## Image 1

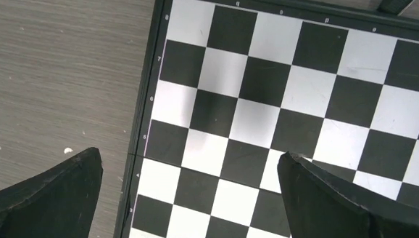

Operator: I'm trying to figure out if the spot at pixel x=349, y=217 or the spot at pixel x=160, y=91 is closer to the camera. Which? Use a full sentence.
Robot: Of the spot at pixel x=349, y=217 and the spot at pixel x=160, y=91, the shallower in depth is the spot at pixel x=349, y=217.
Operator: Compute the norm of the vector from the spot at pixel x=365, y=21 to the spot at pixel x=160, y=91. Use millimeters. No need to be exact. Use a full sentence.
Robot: The distance of the spot at pixel x=365, y=21 from the spot at pixel x=160, y=91 is about 173 mm.
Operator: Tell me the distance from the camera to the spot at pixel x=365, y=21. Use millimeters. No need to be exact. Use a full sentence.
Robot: Measured from the camera, the spot at pixel x=365, y=21 is 245 mm away.
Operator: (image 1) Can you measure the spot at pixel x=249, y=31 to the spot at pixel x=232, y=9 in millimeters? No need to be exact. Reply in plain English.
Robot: Straight-line distance, the spot at pixel x=249, y=31 to the spot at pixel x=232, y=9: 22 mm.
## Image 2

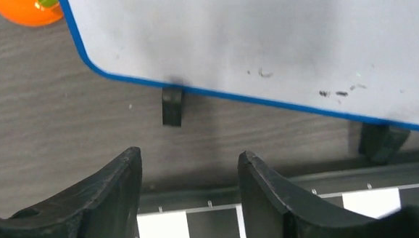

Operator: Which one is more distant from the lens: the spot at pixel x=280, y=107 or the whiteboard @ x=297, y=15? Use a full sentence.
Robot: Of the spot at pixel x=280, y=107 and the whiteboard @ x=297, y=15, the one with the larger depth is the spot at pixel x=280, y=107.
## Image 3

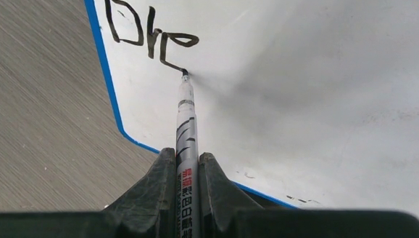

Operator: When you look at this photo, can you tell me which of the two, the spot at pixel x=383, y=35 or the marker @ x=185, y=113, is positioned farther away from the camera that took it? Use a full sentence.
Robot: Seen from the camera, of the spot at pixel x=383, y=35 and the marker @ x=185, y=113 the further one is the marker @ x=185, y=113.
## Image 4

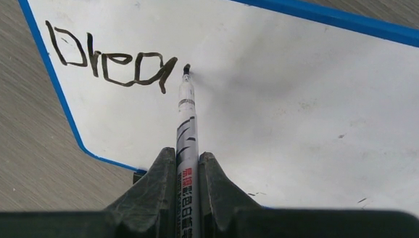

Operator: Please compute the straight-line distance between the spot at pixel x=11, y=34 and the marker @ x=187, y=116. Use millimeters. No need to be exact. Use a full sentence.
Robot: The actual distance between the spot at pixel x=11, y=34 and the marker @ x=187, y=116 is close to 286 mm.
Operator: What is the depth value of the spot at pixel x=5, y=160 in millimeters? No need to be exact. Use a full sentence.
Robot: The depth of the spot at pixel x=5, y=160 is 342 mm.
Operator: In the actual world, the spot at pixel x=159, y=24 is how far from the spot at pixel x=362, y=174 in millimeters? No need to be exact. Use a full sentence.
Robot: From the spot at pixel x=159, y=24 to the spot at pixel x=362, y=174 it is 169 mm.
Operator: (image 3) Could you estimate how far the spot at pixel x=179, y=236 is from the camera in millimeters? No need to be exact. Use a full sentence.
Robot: The spot at pixel x=179, y=236 has a depth from the camera of 97 mm.
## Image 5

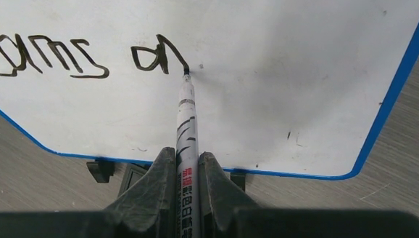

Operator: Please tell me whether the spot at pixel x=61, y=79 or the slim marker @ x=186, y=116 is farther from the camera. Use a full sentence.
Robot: Measured from the camera, the farther of the spot at pixel x=61, y=79 and the slim marker @ x=186, y=116 is the spot at pixel x=61, y=79.
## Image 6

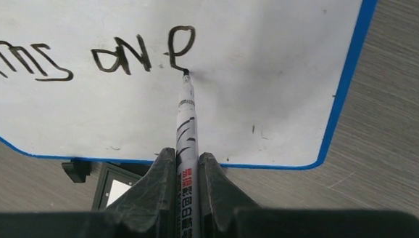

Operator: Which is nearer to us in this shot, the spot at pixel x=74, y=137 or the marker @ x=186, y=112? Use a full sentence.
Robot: Of the spot at pixel x=74, y=137 and the marker @ x=186, y=112, nearest the camera position is the marker @ x=186, y=112.
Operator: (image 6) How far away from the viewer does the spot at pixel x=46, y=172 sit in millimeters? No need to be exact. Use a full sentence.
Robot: The estimated depth of the spot at pixel x=46, y=172 from the camera is 350 mm.
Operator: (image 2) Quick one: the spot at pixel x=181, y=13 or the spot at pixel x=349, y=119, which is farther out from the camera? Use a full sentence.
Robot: Between the spot at pixel x=349, y=119 and the spot at pixel x=181, y=13, the more distant from the lens is the spot at pixel x=349, y=119.
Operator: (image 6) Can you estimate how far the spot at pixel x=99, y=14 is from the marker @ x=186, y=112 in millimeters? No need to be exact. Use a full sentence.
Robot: The marker @ x=186, y=112 and the spot at pixel x=99, y=14 sit about 62 mm from each other.
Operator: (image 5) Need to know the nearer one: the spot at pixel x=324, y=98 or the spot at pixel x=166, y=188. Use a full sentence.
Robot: Of the spot at pixel x=166, y=188 and the spot at pixel x=324, y=98, the one nearer the lens is the spot at pixel x=166, y=188.
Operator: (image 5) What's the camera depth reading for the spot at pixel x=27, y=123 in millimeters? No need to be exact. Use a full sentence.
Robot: The depth of the spot at pixel x=27, y=123 is 273 mm.
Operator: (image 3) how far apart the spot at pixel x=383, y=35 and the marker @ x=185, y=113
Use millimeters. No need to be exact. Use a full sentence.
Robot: The Euclidean distance from the spot at pixel x=383, y=35 to the marker @ x=185, y=113 measures 87 mm.
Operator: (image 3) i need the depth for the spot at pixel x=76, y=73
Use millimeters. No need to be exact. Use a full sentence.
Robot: Seen from the camera, the spot at pixel x=76, y=73 lies at a depth of 316 mm.
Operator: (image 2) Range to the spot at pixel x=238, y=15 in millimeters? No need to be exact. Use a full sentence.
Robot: The camera is separated from the spot at pixel x=238, y=15 by 164 mm.
